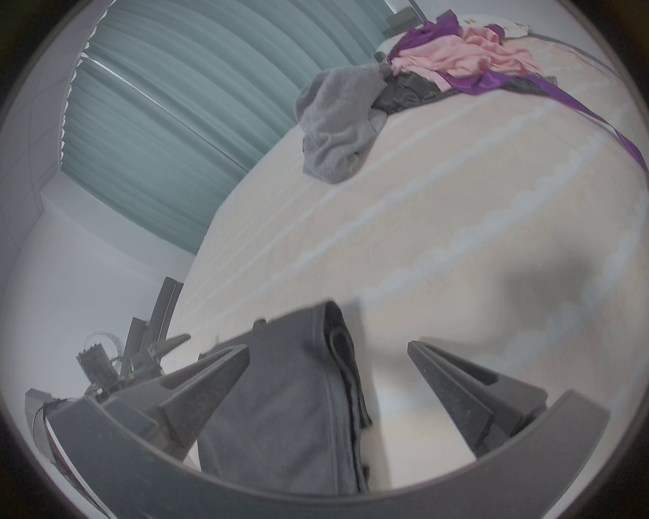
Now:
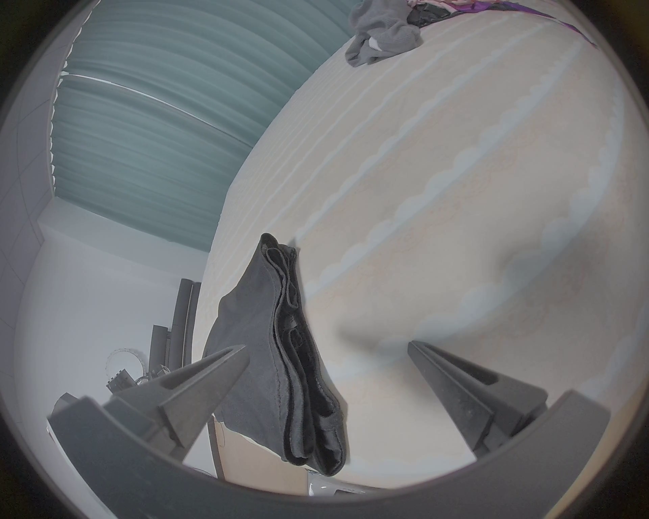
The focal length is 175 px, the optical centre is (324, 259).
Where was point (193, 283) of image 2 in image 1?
[176, 283]
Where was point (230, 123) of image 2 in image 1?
[229, 144]
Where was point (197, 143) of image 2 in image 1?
[197, 157]
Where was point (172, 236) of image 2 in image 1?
[164, 234]
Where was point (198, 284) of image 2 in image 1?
[180, 284]
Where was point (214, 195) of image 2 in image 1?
[207, 206]
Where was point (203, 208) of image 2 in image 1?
[196, 216]
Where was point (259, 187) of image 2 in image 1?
[217, 261]
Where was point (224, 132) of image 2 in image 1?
[223, 151]
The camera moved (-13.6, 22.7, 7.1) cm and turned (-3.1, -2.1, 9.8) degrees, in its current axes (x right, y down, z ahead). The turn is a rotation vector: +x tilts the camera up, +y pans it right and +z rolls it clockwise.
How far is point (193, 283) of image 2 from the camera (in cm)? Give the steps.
Match in image 1: (176, 283)
Lens distortion: too large to triangulate
Depth ≈ 188.1 cm
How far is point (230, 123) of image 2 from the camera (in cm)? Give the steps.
Match in image 1: (229, 144)
Lens distortion: too large to triangulate
Depth ≈ 108.4 cm
